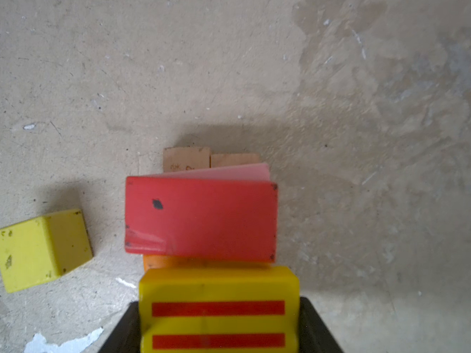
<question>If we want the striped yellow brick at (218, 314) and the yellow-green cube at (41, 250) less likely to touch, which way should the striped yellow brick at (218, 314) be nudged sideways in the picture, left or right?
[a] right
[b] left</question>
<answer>a</answer>
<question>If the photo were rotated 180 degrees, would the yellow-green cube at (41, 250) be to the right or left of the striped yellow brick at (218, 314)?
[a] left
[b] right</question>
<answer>b</answer>
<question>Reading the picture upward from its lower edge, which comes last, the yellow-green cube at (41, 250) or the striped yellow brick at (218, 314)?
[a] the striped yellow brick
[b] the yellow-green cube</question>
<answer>b</answer>
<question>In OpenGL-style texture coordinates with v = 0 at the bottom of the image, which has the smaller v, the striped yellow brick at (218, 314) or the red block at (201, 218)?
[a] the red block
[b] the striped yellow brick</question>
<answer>b</answer>
